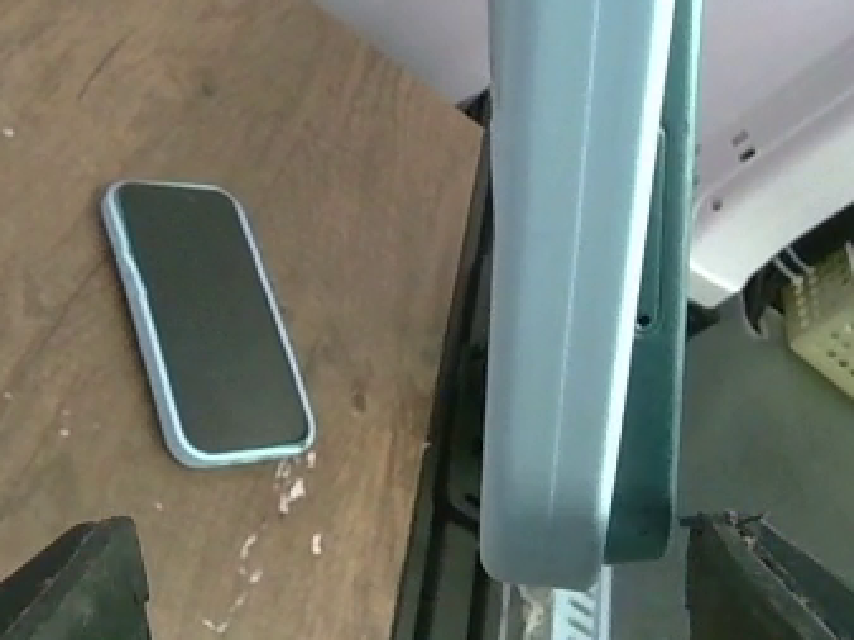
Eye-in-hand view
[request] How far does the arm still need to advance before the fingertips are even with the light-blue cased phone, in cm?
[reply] 32.3 cm in the pointing direction.
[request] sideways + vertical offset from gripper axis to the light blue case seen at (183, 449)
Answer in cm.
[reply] Shift 9.8 cm to the left and 19.8 cm down.
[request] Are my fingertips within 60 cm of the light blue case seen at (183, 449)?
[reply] Yes.
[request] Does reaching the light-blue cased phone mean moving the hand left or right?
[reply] Left.
